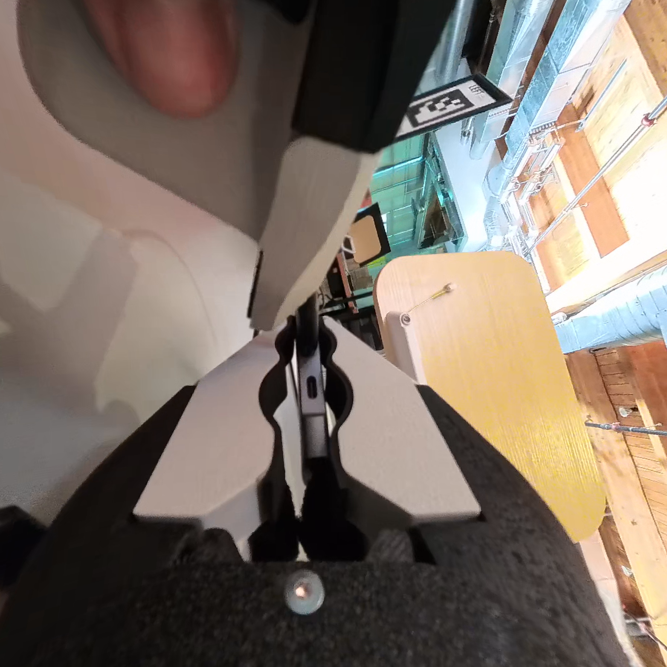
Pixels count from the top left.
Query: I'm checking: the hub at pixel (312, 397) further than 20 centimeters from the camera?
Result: no
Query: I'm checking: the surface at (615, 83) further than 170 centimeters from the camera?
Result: yes
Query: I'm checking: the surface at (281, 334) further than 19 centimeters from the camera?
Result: no
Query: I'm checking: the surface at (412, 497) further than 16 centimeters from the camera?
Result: no
